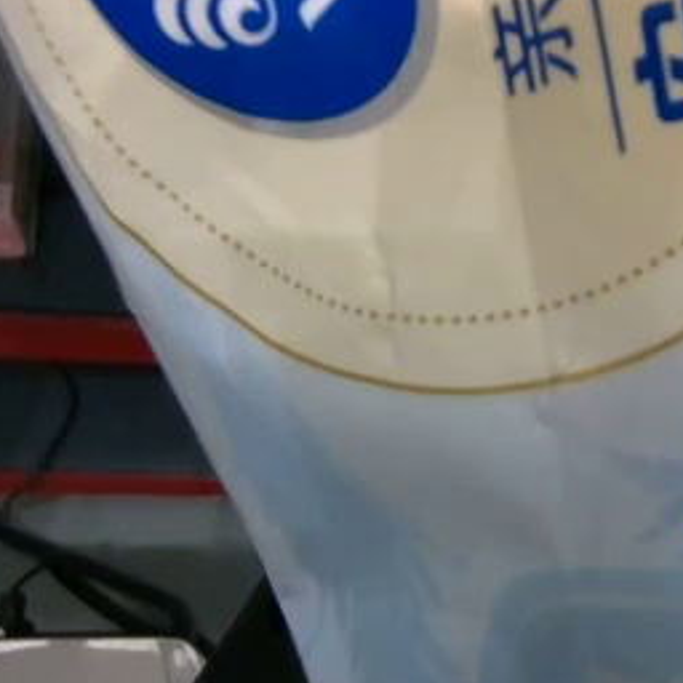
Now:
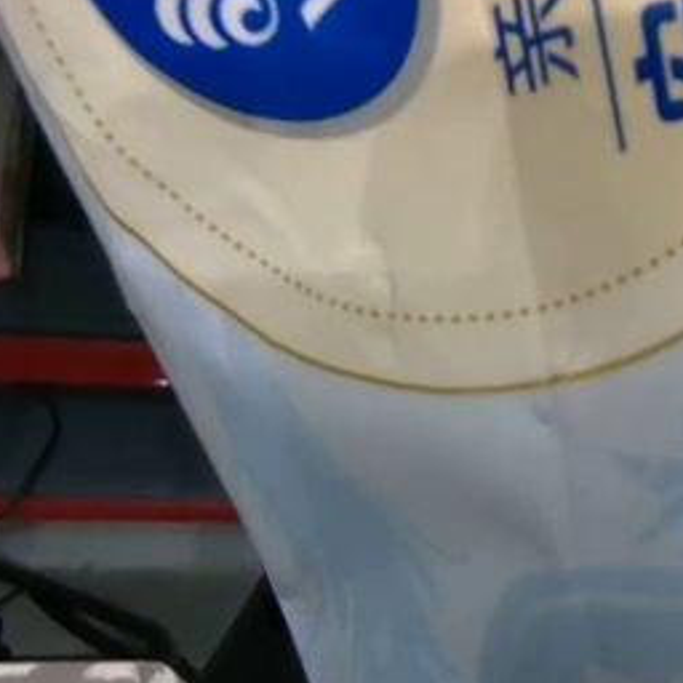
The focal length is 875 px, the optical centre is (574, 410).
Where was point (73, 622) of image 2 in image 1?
[94, 599]
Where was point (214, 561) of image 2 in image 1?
[233, 537]
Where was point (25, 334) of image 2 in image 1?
[41, 313]
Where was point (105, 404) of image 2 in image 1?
[122, 380]
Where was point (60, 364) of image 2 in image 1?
[76, 342]
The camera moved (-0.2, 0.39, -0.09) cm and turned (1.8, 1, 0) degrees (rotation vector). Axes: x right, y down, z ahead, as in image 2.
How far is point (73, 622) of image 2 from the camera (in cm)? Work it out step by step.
In image 1: (94, 599)
Lens distortion: small
Corrected for the turn = (94, 599) rotated by (-1.8, -1, 0) degrees = (70, 630)
Shift in y = 630 − 622 = 8 px, too small to triangulate
Depth by eye ≈ 104.3 cm
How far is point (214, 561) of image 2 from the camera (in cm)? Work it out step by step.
In image 1: (233, 537)
Lens distortion: small
Corrected for the turn = (233, 537) rotated by (-1.8, -1, 0) degrees = (213, 566)
Shift in y = 566 − 561 = 5 px, too small to triangulate
Depth by eye ≈ 109.4 cm
